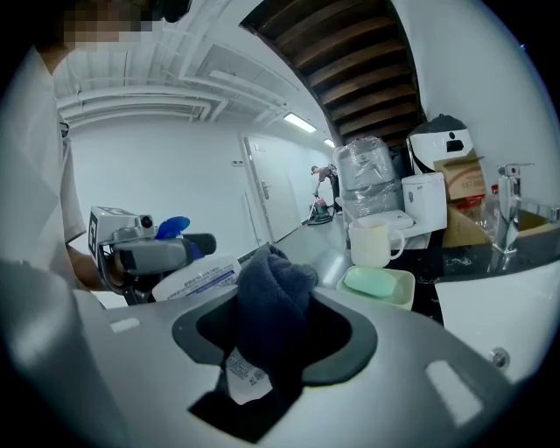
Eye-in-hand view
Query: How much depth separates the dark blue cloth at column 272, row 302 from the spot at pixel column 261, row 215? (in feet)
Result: 7.0 feet.
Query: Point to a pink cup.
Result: No pink cup visible.
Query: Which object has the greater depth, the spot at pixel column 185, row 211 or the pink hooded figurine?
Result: Pink hooded figurine not found.
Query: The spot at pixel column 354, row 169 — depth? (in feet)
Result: 3.4 feet.
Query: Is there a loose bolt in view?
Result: No.
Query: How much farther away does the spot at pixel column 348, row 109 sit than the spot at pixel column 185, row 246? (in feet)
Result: 3.9 feet.
